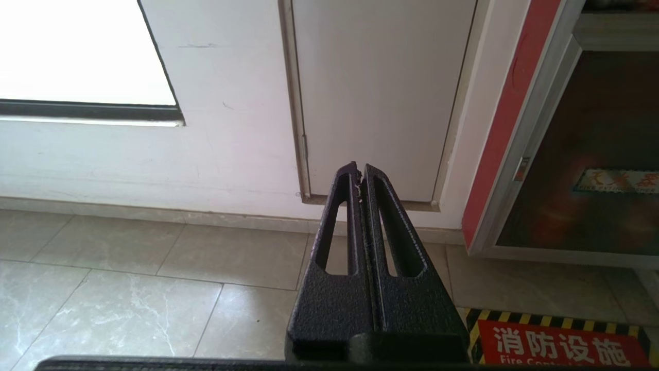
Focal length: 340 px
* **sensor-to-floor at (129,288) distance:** 137cm
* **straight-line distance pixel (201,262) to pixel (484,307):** 116cm
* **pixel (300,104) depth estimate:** 116cm
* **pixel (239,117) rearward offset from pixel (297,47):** 16cm
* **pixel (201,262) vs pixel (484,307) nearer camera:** pixel (484,307)
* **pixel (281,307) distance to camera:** 128cm
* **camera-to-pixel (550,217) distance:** 107cm
